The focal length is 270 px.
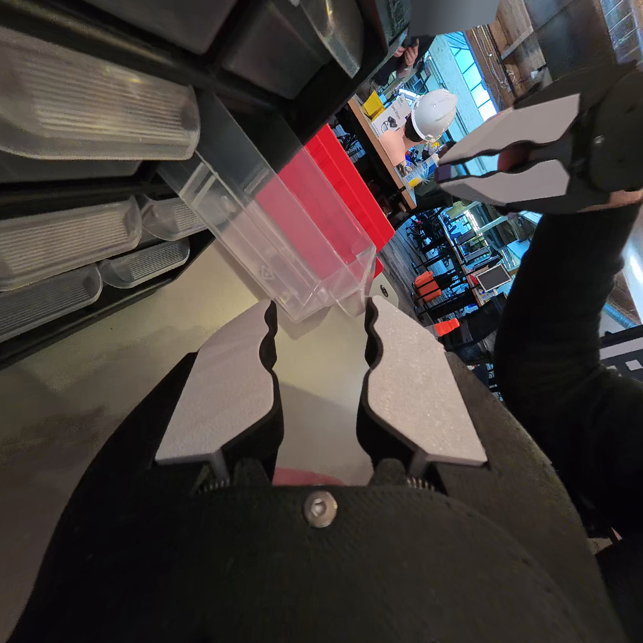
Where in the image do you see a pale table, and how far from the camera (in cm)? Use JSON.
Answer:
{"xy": [122, 348], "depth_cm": 17.5}

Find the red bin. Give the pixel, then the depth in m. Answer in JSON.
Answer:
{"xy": [350, 188], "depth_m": 0.498}

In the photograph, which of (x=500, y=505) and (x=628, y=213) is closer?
(x=500, y=505)

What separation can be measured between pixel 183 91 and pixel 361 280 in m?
0.087

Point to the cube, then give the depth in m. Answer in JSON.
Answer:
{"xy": [443, 172], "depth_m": 0.221}

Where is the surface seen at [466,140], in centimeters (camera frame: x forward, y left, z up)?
(20.9, -11.2, 14.0)

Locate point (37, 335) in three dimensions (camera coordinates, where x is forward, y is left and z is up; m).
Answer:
(0.131, 0.138, -0.007)

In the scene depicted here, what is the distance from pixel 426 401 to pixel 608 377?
422 millimetres

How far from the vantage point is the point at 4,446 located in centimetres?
12.2

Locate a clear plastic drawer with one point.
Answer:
(278, 243)

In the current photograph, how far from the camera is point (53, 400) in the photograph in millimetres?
140

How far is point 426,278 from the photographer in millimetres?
4447

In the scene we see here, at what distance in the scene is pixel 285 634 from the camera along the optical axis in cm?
3.7

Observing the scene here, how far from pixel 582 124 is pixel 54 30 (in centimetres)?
29.5

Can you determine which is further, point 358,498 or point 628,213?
point 628,213

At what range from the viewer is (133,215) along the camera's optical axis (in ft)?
0.340

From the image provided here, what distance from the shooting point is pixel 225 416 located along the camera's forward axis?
0.229ft

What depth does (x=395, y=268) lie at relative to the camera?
12.972 feet

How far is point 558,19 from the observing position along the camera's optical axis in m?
2.720

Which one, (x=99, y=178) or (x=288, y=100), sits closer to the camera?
(x=99, y=178)

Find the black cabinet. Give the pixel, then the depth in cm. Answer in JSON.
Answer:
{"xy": [213, 75], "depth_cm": 7.7}

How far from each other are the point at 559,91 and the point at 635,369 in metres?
0.715
